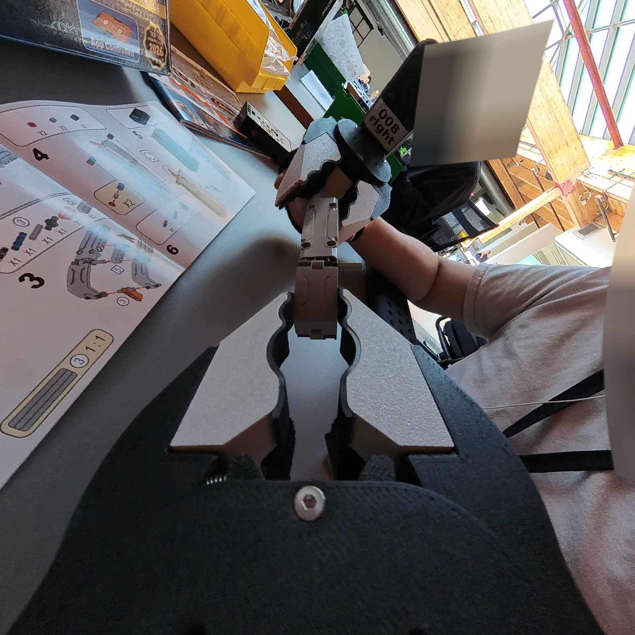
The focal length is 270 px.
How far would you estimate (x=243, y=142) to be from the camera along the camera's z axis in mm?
370

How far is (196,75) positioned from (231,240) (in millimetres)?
311

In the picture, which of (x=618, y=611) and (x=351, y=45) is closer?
(x=618, y=611)

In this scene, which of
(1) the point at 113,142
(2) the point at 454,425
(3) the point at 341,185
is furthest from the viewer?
(3) the point at 341,185

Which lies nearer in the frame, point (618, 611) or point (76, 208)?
point (76, 208)

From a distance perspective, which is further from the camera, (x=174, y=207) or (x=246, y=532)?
(x=174, y=207)

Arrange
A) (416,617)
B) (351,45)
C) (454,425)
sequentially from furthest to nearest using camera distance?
(351,45) → (454,425) → (416,617)

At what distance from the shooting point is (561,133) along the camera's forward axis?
474.8 cm

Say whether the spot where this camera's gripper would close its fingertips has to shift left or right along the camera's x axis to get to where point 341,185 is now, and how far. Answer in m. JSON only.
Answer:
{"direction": "right", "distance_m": 0.025}

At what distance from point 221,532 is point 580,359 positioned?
0.373 metres

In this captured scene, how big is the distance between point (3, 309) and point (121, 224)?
85 mm

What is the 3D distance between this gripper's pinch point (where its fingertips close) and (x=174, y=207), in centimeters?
13.9

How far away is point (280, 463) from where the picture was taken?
166 mm

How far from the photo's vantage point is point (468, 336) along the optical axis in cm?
178.3

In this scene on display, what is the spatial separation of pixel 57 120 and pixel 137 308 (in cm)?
14.1

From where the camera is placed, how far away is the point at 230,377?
8.2 cm

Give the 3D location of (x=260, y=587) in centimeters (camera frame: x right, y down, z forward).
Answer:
(-0.9, 4.1, 4.1)

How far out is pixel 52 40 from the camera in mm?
168

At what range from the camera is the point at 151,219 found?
7.20 inches

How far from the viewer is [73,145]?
16.7 cm

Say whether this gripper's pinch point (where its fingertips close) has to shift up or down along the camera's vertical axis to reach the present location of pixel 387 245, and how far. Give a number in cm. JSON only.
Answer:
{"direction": "up", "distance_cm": 9.6}

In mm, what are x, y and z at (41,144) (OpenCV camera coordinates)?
(-160, -100, 154)

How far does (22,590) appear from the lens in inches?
3.28

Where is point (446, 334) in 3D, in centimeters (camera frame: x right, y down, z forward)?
(96.6, 13.0, 199.9)

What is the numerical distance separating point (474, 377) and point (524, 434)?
0.088 metres

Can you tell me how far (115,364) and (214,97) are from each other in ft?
1.387

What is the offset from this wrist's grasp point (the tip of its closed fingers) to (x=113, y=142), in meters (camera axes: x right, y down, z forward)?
(-0.149, -0.114, 0.042)
